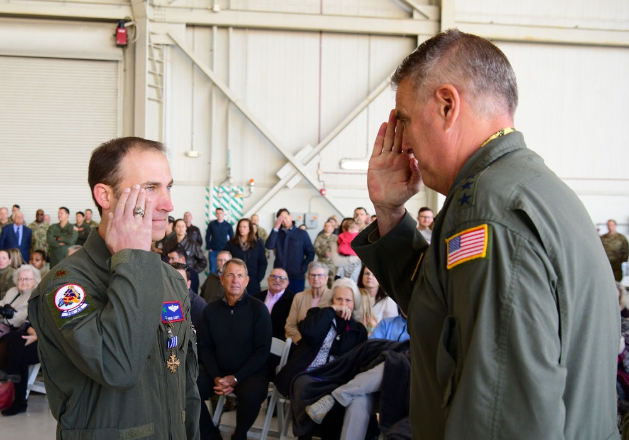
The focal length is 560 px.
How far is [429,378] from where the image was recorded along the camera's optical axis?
1116 millimetres

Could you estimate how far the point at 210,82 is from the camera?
11375mm

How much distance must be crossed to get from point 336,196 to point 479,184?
1044 cm

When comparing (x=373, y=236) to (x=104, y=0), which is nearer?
(x=373, y=236)

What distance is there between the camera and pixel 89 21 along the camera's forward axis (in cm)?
1102

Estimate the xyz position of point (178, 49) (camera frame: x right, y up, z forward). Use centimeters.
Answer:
(-274, 343, 1124)

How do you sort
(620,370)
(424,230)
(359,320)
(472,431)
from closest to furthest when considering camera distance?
(472,431), (620,370), (359,320), (424,230)

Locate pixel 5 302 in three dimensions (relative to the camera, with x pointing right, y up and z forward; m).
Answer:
(-3.22, -0.86, 5.84)

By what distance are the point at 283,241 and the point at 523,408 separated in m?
8.77

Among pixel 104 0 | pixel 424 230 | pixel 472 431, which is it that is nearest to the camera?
pixel 472 431

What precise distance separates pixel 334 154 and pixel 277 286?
6.04 m

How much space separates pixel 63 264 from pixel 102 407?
17.1 inches

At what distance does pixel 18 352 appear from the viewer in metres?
5.23

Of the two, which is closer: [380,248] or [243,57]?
[380,248]

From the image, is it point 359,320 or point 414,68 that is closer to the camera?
point 414,68

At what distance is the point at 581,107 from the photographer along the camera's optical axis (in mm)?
11844

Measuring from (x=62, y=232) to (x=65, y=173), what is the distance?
5.04ft

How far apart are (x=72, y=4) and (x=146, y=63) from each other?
184cm

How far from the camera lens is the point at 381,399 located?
3887 mm

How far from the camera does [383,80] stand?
11.5m

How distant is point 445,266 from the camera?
1066mm

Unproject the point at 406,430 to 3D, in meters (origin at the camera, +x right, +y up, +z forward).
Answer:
(0.57, -1.32, 3.50)

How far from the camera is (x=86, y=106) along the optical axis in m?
11.2
